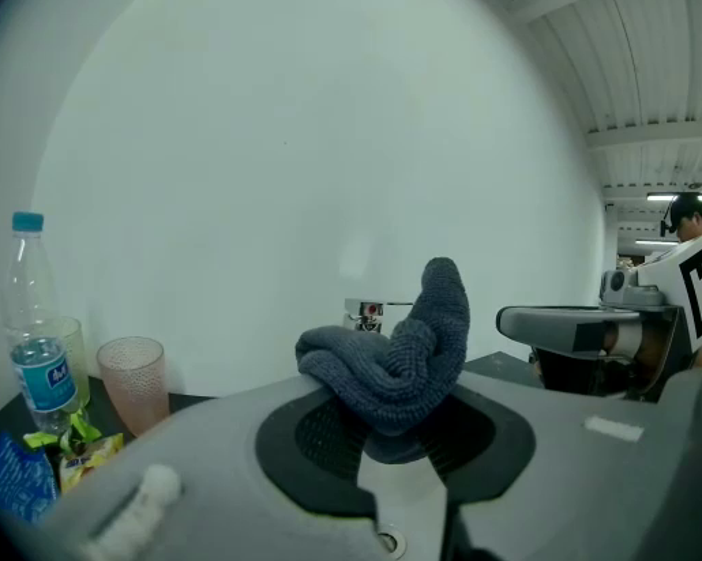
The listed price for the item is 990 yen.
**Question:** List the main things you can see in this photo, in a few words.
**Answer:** Bottle, two cups, snack packets, grey-blue cloth, robot gripper, person

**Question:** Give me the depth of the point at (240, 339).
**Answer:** About 274 mm.

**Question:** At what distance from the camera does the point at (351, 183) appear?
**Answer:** About 306 mm.

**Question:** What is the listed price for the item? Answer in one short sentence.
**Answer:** The listed price is 990 yen.

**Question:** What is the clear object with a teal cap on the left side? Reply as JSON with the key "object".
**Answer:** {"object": "plastic bottle"}

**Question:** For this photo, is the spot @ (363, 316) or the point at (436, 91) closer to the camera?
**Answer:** The spot @ (363, 316).

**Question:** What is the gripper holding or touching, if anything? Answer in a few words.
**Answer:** A dark grey-blue cloth

